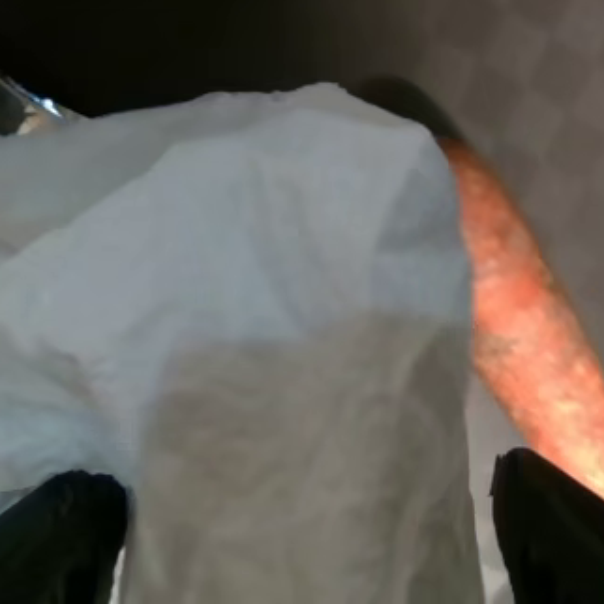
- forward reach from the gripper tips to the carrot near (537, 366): 3.2 cm
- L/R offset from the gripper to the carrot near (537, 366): 4.9 cm right
